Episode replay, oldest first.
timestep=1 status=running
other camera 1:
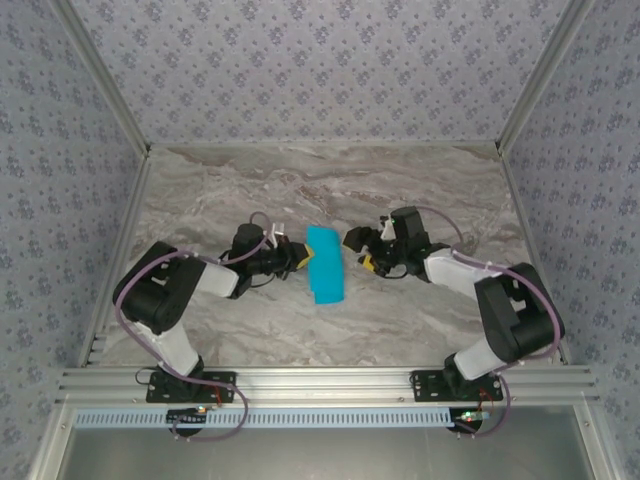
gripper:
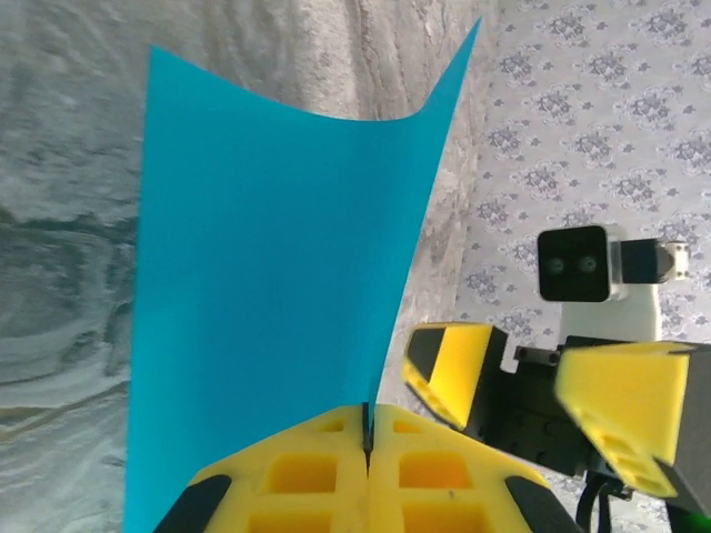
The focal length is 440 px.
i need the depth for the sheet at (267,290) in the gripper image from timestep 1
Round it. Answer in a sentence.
Looking through the camera, the sheet at (267,290) in the gripper image from timestep 1 is about 6 in away.
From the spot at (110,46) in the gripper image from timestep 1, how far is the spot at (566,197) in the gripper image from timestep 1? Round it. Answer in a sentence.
Measured point to point, the spot at (110,46) in the gripper image from timestep 1 and the spot at (566,197) in the gripper image from timestep 1 are 25 in apart.
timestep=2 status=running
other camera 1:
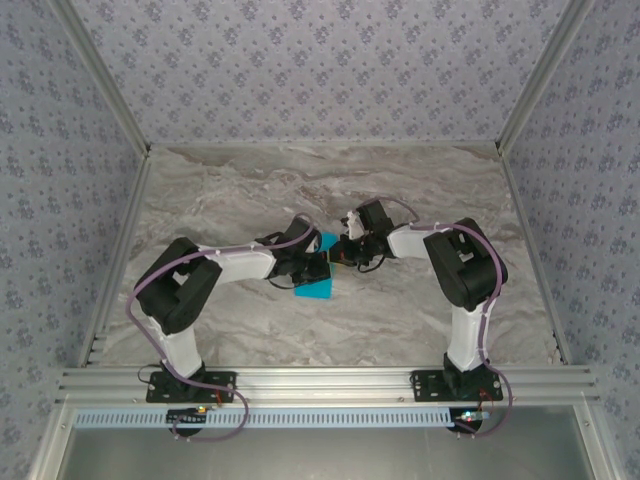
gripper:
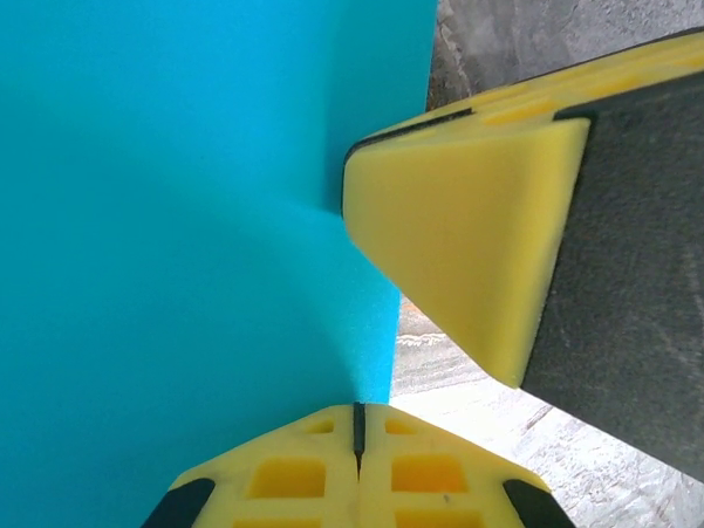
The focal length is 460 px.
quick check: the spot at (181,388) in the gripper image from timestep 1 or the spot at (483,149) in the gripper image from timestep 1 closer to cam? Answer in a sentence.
Of the spot at (181,388) in the gripper image from timestep 1 and the spot at (483,149) in the gripper image from timestep 1, nearest the camera position is the spot at (181,388) in the gripper image from timestep 1.
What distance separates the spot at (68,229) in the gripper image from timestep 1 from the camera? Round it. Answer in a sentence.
The camera is separated from the spot at (68,229) in the gripper image from timestep 1 by 4 in.
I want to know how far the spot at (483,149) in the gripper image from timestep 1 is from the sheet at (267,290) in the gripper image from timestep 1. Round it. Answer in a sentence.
Going straight from the spot at (483,149) in the gripper image from timestep 1 to the sheet at (267,290) in the gripper image from timestep 1 covers 24 in.
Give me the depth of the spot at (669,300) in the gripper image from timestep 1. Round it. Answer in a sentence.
The z-distance from the camera to the spot at (669,300) in the gripper image from timestep 1 is 23 in.
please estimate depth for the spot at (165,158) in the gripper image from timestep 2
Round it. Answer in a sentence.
The range from the camera to the spot at (165,158) in the gripper image from timestep 2 is 3 in.
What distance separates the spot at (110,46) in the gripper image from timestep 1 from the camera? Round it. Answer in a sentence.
The camera is separated from the spot at (110,46) in the gripper image from timestep 1 by 4 in.
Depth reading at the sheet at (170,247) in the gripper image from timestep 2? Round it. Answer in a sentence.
The estimated depth of the sheet at (170,247) in the gripper image from timestep 2 from the camera is 3 in.
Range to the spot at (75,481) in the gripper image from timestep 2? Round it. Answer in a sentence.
The z-distance from the camera to the spot at (75,481) in the gripper image from timestep 2 is 3 in.
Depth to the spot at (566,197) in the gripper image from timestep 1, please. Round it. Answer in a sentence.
Looking through the camera, the spot at (566,197) in the gripper image from timestep 1 is about 25 in away.
